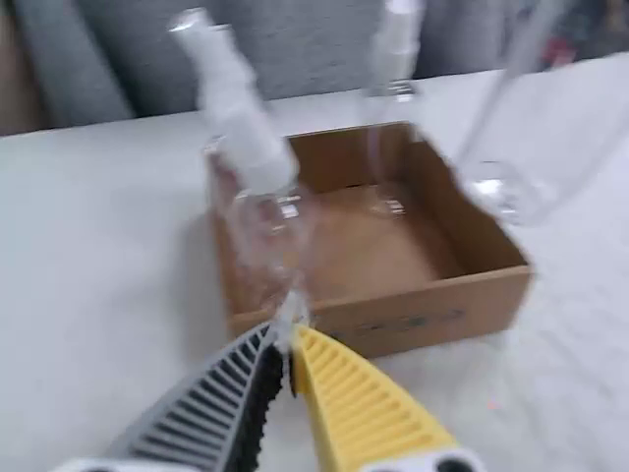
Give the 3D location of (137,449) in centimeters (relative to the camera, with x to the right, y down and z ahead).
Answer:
(-3.2, 3.8, 8.0)

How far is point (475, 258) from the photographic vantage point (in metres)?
0.326

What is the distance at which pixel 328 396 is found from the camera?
0.328 feet

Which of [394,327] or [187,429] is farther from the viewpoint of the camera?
[394,327]

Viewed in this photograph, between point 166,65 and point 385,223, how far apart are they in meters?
0.325

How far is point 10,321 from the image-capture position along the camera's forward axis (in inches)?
12.84

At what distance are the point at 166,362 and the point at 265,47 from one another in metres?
0.361

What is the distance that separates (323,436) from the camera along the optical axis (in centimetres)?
9.3

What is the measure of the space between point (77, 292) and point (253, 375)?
0.295 m

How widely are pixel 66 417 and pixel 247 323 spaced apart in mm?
134

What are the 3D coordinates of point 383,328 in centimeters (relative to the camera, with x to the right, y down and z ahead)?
(4.2, 5.6, 27.7)

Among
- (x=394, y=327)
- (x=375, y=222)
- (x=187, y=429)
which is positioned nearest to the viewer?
(x=187, y=429)

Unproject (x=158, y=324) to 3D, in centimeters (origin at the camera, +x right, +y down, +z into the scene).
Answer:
(-11.3, 6.2, 31.9)

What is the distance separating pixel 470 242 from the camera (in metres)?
0.331

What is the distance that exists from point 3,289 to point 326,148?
0.283 m

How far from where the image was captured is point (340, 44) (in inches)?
20.42

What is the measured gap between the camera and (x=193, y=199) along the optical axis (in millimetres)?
415

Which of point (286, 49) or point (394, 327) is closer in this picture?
point (394, 327)

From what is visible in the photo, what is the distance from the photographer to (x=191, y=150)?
18.27 inches

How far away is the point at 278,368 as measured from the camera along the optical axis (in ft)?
0.399

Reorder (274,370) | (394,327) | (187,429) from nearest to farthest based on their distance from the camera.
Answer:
(187,429) < (274,370) < (394,327)

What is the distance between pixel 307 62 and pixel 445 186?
25.8 cm

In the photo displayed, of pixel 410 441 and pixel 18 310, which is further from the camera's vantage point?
pixel 18 310
